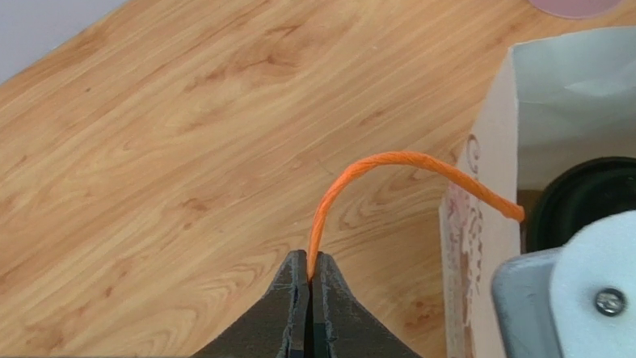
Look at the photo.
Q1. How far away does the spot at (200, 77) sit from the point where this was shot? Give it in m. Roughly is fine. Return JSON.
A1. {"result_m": 0.53}

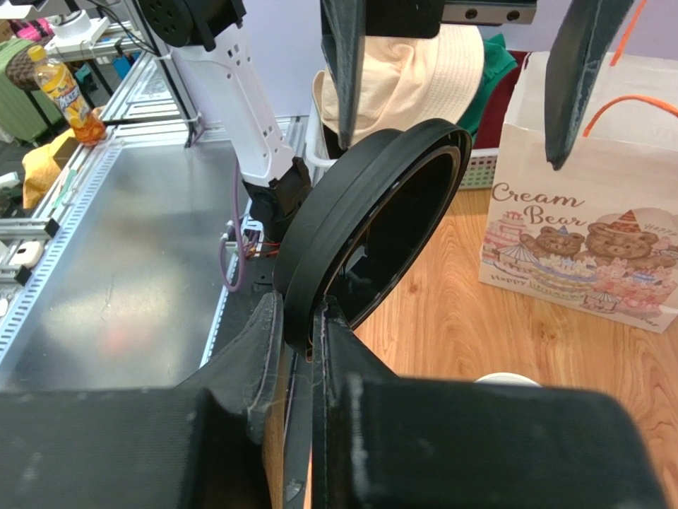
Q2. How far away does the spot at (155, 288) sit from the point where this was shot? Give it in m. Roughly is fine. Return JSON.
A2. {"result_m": 0.70}

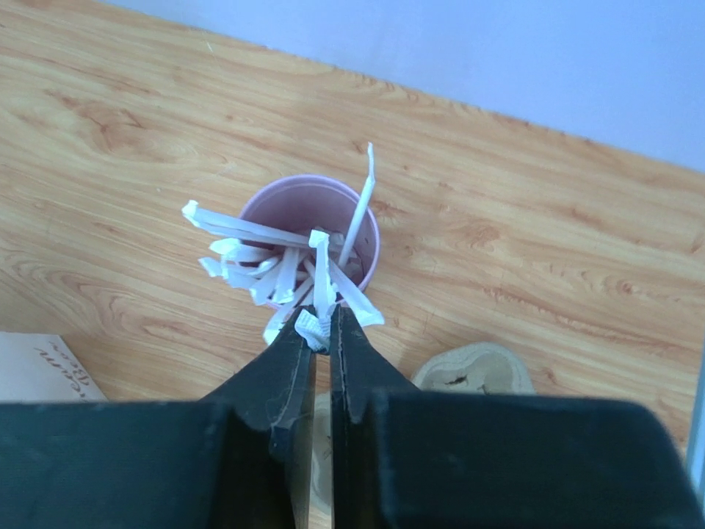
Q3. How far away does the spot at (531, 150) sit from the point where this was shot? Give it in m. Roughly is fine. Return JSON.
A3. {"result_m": 0.53}

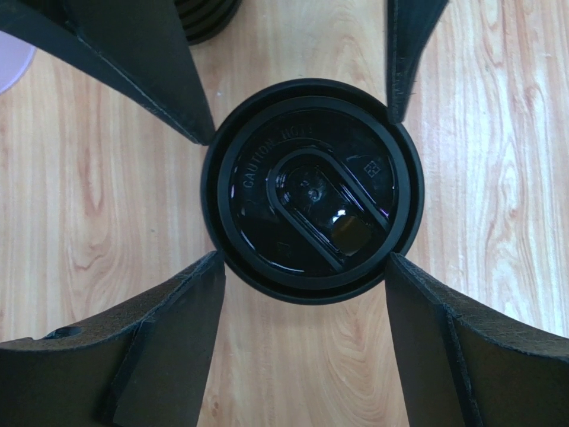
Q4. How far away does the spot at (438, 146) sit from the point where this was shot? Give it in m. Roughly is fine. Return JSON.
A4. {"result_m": 0.23}

